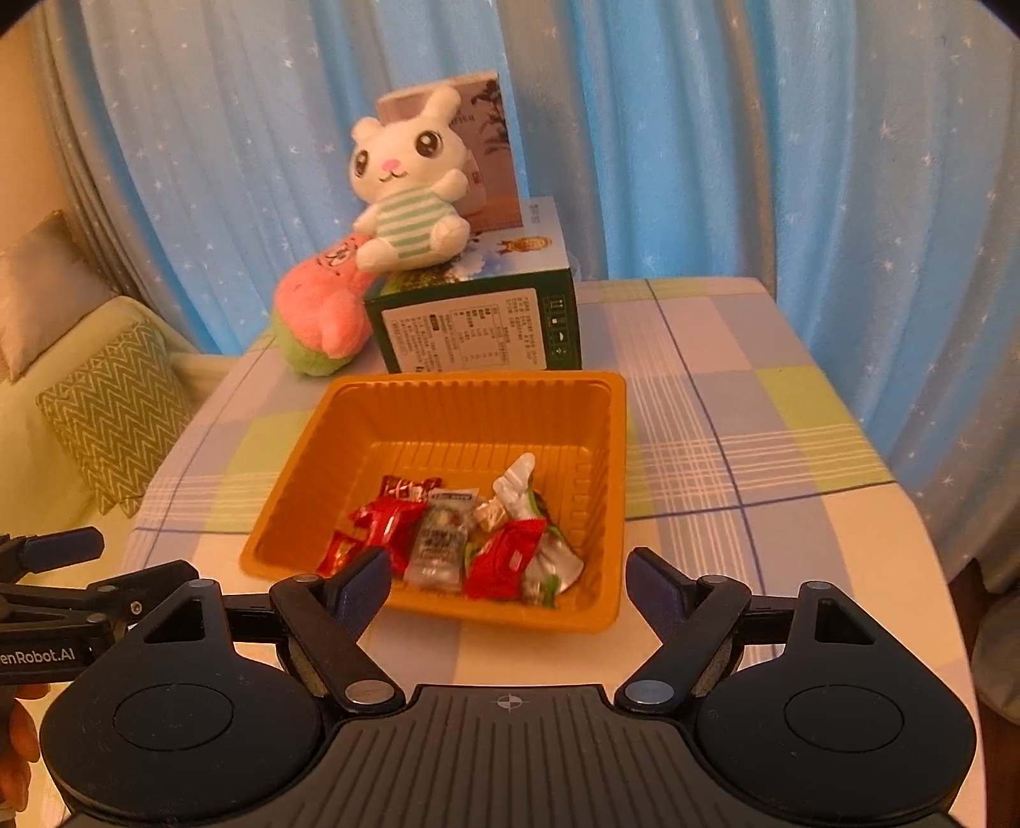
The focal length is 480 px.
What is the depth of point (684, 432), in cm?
41.4
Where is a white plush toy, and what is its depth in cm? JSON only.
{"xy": [405, 165], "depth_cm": 38.4}
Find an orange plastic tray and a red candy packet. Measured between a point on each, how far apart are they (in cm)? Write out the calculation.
Orange plastic tray: at (458, 429), depth ≈ 43.4 cm
Red candy packet: at (497, 567), depth ≈ 30.7 cm
Gap across the image ≈ 10.1 cm
Depth gap = 43.4 − 30.7 = 12.7 cm
Straight-line distance = √(gap across the image² + depth gap²) = √(10.1² + 12.7²) = 16.2 cm
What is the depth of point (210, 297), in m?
1.110
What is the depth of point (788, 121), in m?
0.455
